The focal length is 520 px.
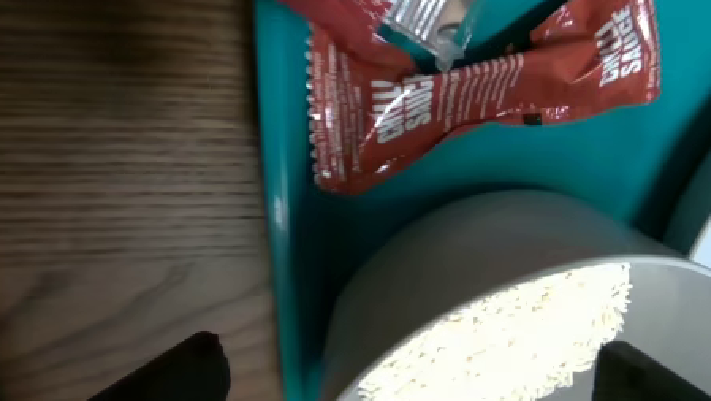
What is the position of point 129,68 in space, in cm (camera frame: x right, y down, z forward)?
(-4.7, -2.8, 11.2)

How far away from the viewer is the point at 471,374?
17.0 centimetres

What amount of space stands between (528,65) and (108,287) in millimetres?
120

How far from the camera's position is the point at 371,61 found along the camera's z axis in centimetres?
10.0

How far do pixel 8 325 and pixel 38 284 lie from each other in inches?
0.64

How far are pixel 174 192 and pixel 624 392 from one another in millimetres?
106

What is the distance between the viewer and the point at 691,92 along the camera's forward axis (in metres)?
0.134

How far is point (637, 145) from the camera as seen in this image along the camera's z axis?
5.56 inches

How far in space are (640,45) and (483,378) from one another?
11.6 cm

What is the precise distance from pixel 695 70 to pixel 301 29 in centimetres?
10.8

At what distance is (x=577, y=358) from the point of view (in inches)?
6.87

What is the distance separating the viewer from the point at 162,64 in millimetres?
113

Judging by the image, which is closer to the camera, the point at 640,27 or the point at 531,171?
the point at 640,27

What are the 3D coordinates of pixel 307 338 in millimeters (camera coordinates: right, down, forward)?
(-13, 39, 148)

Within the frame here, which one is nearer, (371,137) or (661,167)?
(371,137)

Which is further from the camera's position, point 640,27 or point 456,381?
point 456,381

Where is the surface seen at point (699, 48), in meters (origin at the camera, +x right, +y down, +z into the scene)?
(0.092, -0.041, 0.126)

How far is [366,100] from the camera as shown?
0.344ft

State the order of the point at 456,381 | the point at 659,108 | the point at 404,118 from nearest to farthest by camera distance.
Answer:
the point at 404,118
the point at 659,108
the point at 456,381

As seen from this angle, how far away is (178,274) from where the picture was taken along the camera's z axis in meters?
0.145

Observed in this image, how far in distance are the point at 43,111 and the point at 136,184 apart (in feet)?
0.080

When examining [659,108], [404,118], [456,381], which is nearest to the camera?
[404,118]

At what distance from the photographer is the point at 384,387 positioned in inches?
6.46
